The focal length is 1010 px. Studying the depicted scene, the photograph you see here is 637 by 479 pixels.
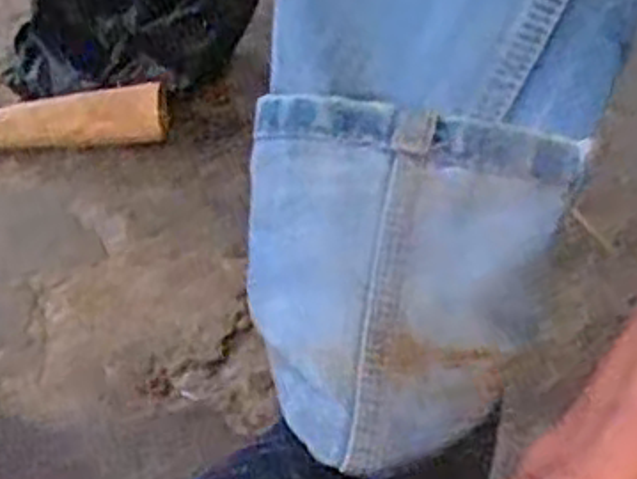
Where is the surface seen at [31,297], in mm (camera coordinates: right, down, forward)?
(-182, 36, 627)

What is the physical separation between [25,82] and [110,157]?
0.108 m

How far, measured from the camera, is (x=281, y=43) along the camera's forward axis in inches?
15.66

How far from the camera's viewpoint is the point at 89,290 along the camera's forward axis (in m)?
0.634

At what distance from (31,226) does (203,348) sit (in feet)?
0.543

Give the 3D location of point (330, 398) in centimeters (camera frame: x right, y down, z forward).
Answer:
(0.4, 5.7, 36.5)

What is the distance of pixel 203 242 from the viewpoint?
2.227 feet

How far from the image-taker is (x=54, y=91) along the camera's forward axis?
29.96 inches

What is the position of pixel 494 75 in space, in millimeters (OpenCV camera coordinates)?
(60, -56, 366)

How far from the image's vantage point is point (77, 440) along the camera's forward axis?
0.531 meters

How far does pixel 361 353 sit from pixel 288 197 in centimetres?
6.6

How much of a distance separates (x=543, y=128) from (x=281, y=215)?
0.326 ft

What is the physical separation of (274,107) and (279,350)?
93mm

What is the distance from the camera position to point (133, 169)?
72.4 cm

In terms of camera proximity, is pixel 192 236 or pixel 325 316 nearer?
pixel 325 316

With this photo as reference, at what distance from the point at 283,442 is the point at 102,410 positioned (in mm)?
190

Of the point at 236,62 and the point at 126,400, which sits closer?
the point at 126,400

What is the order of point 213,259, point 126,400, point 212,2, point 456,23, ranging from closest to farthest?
point 456,23 → point 126,400 → point 213,259 → point 212,2

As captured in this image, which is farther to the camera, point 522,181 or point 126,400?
point 126,400

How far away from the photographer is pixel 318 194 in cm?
37.7

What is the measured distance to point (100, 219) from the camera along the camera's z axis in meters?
0.684

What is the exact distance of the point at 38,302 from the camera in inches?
24.52

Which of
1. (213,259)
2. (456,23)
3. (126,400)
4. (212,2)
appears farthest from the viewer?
(212,2)
